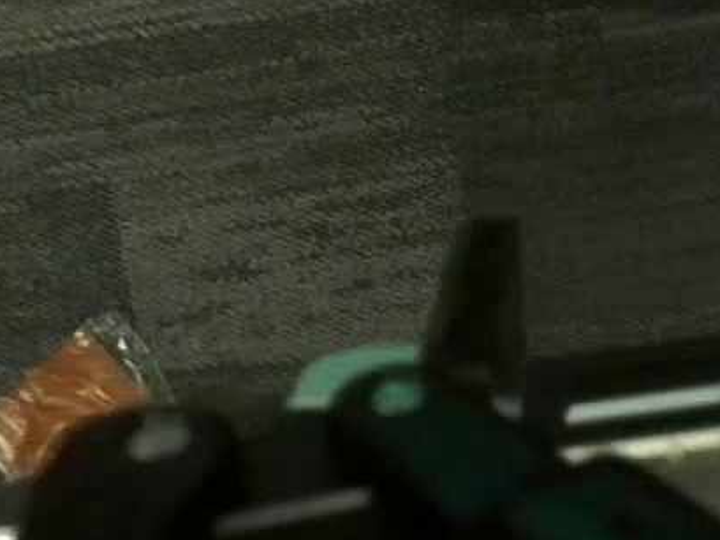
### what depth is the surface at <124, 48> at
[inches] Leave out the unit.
46.6

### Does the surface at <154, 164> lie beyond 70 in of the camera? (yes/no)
No.

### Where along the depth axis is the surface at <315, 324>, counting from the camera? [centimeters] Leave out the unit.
115.0

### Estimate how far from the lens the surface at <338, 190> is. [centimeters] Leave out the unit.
114.2

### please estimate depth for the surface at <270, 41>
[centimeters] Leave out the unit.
115.3

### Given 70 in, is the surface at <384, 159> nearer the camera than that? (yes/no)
Yes.

